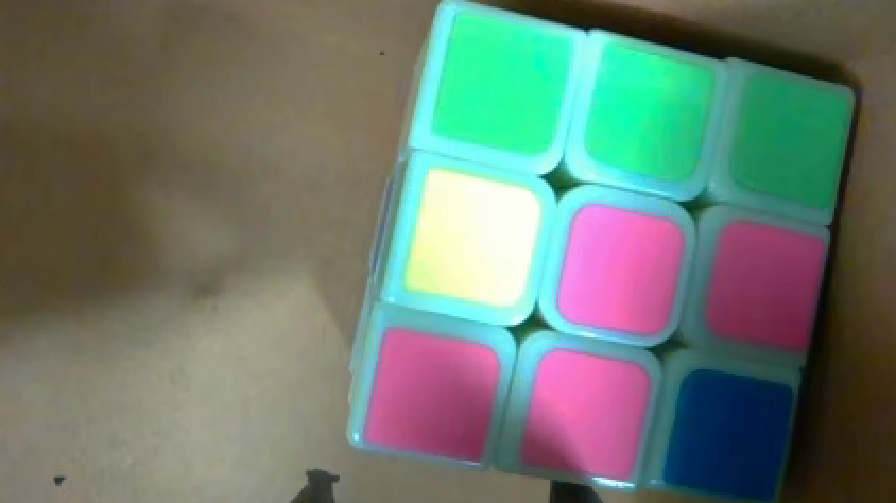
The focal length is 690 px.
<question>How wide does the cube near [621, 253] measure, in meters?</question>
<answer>The cube near [621, 253]: about 0.018 meters.</answer>
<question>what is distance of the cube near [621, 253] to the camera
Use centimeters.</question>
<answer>8.3 centimeters.</answer>
